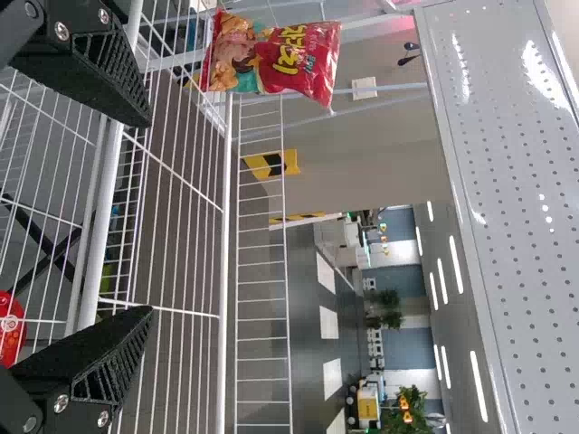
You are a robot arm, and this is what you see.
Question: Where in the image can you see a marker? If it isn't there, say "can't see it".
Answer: can't see it

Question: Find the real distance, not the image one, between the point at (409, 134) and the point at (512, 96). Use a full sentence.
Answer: A straight line from the point at (409, 134) to the point at (512, 96) would be 45.0 inches long.

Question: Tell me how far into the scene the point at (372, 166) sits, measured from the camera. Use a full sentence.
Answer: Measured from the camera, the point at (372, 166) is 71.0 inches away.

